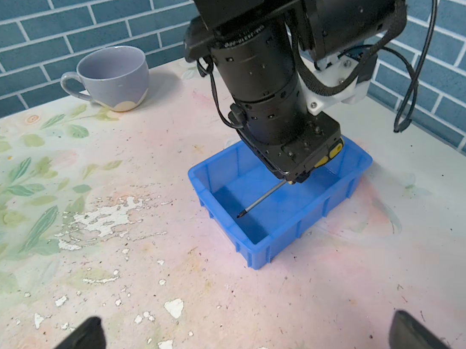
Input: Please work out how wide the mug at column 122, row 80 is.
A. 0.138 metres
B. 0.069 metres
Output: A.
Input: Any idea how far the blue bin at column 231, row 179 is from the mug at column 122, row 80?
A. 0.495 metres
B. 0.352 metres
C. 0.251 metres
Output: C.
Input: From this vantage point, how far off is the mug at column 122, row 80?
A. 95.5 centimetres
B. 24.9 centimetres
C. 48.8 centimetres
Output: C.
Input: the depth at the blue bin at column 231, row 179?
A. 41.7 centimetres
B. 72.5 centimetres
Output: A.
